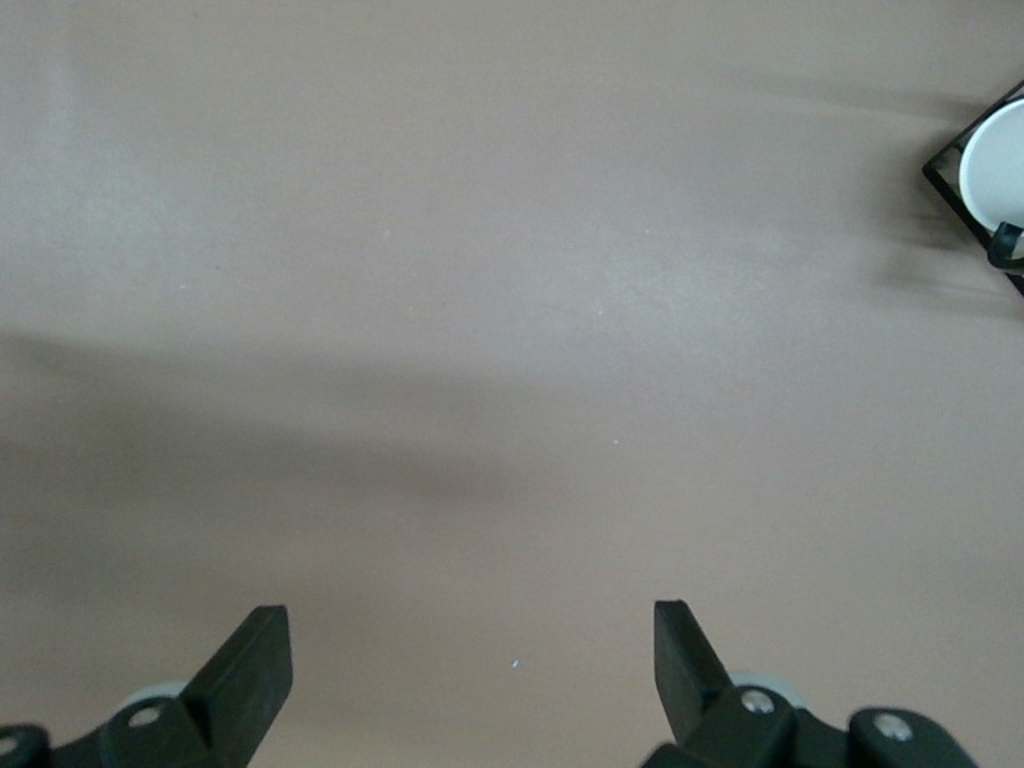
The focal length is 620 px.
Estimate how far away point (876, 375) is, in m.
0.520
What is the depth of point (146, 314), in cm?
54.1
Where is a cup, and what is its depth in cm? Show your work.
Pixel: (994, 152)
Opposite edges: (991, 116), (991, 263)
Size in the image = 263 - 116 = 147 px
Physical size ≈ 10.0 cm
Distance from the camera = focal length × physical size / size in the image = 620 × 10.0 / 147 = 42.2 cm
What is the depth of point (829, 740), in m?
0.101
